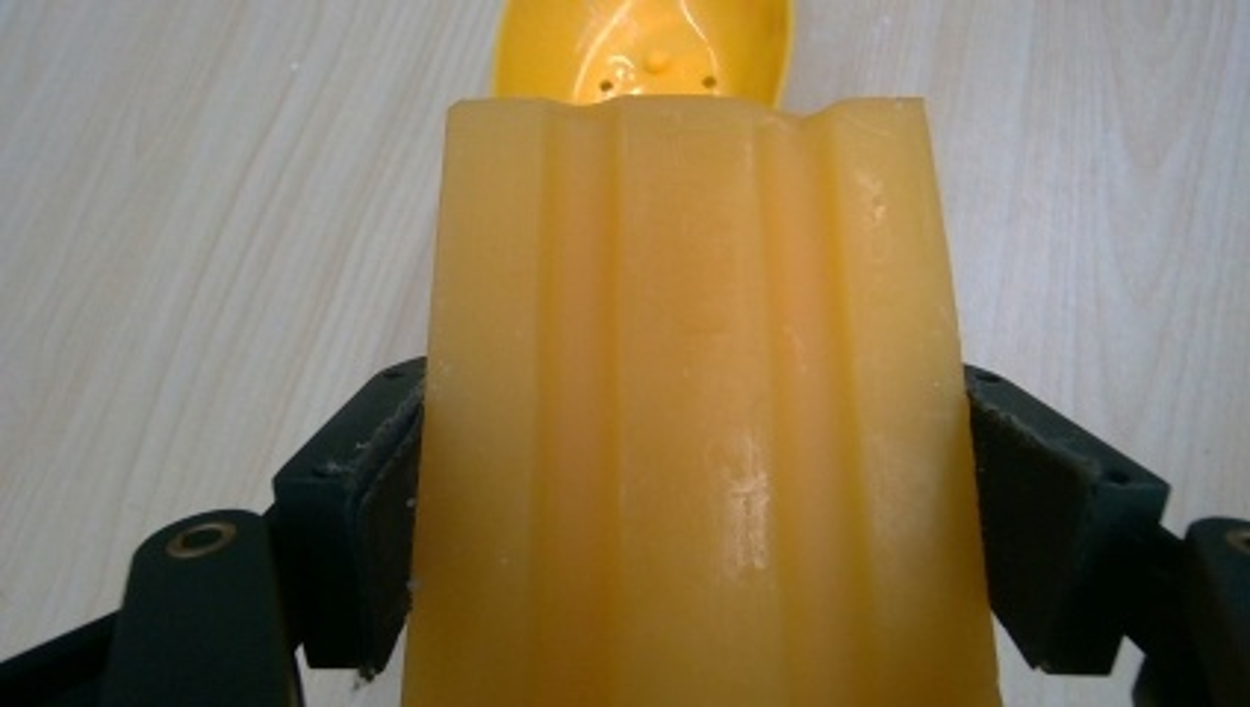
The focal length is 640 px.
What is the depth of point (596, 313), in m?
0.08
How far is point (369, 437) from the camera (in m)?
0.07
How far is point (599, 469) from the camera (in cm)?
7.6
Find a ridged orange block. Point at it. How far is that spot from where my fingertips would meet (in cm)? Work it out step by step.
Where the fingertips would meet: at (679, 396), depth ≈ 11.4 cm
Ridged orange block: at (700, 540), depth ≈ 7.4 cm
Forward = object depth - fingertip depth = 7.4 - 11.4 = -4.0 cm
Right of the fingertips ≈ -0.1 cm
Down from the fingertips ≈ 1.4 cm
Straight-line distance = √(forward² + right² + down²) = √((-4.0)² + (-0.1)² + 1.4²) = 4.2 cm
